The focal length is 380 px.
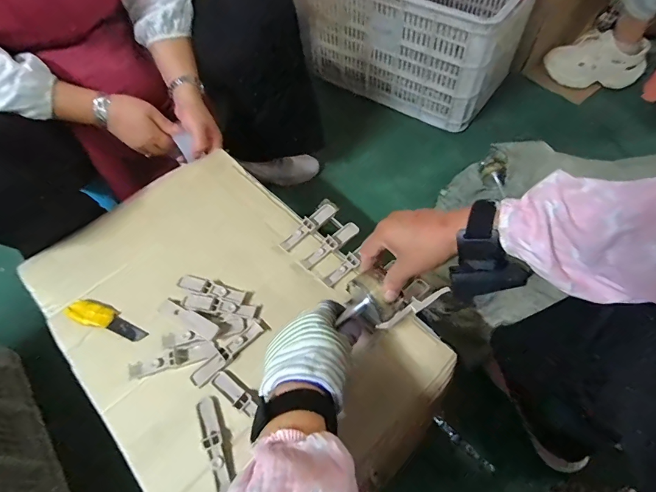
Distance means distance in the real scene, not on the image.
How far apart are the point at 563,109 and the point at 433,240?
1.079 metres

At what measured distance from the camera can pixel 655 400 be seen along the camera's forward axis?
1.756ft

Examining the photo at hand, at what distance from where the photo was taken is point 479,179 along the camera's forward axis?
938 mm

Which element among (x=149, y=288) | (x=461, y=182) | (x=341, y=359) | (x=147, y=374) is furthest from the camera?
(x=461, y=182)

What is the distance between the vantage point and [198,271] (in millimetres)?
532

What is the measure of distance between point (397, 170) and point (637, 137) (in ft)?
2.396

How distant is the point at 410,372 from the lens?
1.481ft

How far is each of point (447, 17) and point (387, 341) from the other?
2.414 feet

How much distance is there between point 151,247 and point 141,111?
237mm

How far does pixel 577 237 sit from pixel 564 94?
1112 millimetres

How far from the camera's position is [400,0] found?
870 millimetres

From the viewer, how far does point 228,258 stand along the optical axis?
54.5 centimetres

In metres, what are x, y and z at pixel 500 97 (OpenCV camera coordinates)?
(0.509, -0.436, 1.124)

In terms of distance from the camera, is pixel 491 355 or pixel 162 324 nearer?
pixel 162 324

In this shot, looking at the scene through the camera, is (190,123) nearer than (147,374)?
No

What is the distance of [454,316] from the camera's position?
0.708 metres

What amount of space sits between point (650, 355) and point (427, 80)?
29.80 inches

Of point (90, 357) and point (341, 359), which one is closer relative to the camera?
point (341, 359)

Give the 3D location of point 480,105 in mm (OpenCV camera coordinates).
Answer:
(413, -379, 1032)

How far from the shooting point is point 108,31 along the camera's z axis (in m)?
0.634

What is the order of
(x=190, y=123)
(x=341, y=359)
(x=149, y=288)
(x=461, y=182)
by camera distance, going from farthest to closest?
1. (x=461, y=182)
2. (x=190, y=123)
3. (x=149, y=288)
4. (x=341, y=359)

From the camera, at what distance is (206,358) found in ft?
1.510

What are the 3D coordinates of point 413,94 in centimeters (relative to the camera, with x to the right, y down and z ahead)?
(23.2, -41.1, 103.9)
